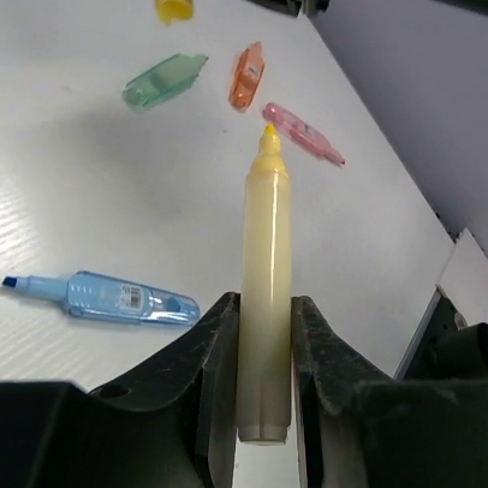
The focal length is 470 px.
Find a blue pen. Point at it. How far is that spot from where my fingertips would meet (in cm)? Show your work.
Where the fingertips would meet: at (267, 303), depth ≈ 14.9 cm
Blue pen: at (91, 296), depth ≈ 26.3 cm
Ahead = object depth - fingertip depth = 26.3 - 14.9 = 11.4 cm
Right of the fingertips ≈ -10.3 cm
Down from the fingertips ≈ 0.9 cm
Straight-line distance = √(ahead² + right² + down²) = √(11.4² + (-10.3)² + 0.9²) = 15.4 cm
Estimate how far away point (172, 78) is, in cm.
38.5
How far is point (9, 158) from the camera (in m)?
0.274
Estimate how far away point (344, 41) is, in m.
0.705
